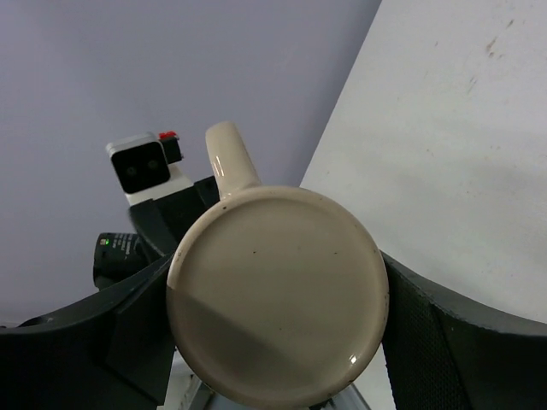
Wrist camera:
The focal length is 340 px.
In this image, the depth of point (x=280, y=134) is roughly 721 millimetres.
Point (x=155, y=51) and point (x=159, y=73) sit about 35 millimetres from each other.
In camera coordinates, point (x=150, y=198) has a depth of 270 millimetres.
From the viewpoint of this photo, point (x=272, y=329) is 110 millimetres away.
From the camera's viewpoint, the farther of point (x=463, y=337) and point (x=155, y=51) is point (x=155, y=51).
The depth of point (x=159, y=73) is 601 millimetres.
